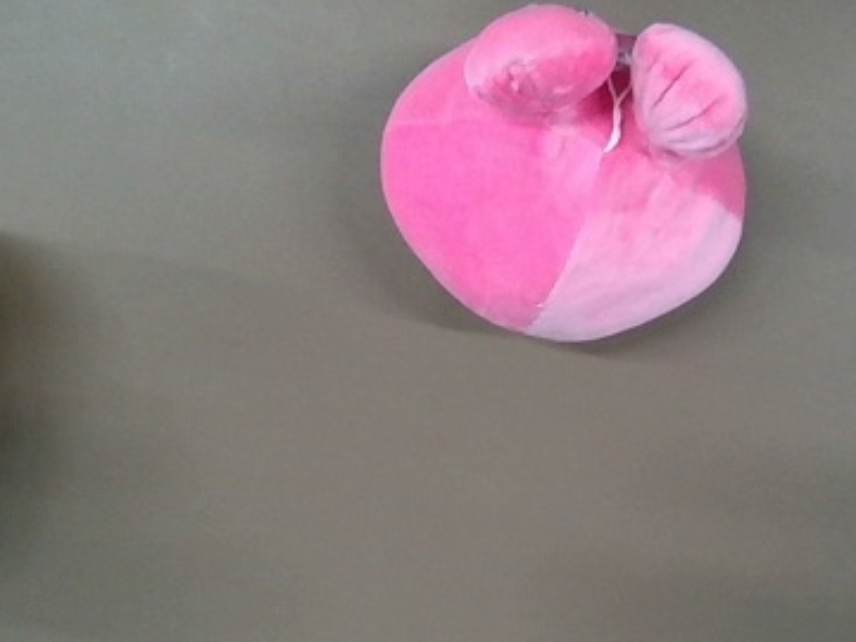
I'm about to grab the toy. How wide is it in centimeters? No need to be exact.
=> approximately 18 cm
Depth estimate for the toy, please. Use centimeters. No need to be exact.
=> approximately 40 cm
